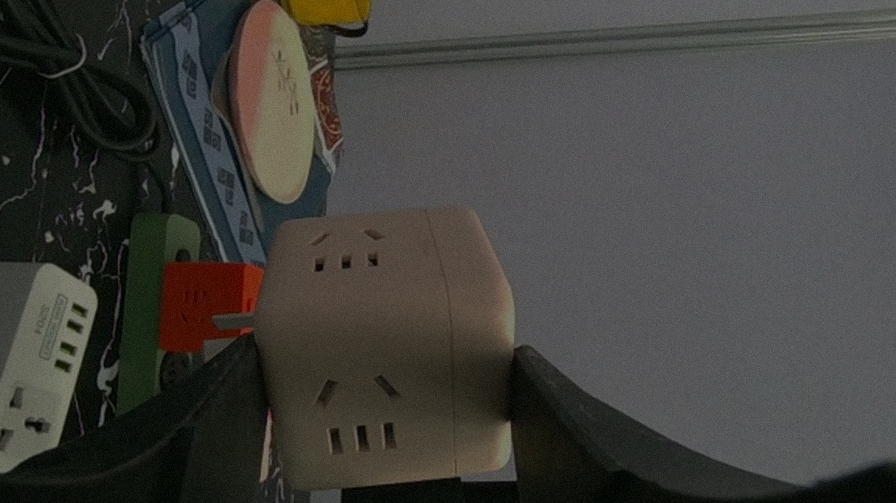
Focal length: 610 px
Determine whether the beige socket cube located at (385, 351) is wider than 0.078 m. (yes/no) No
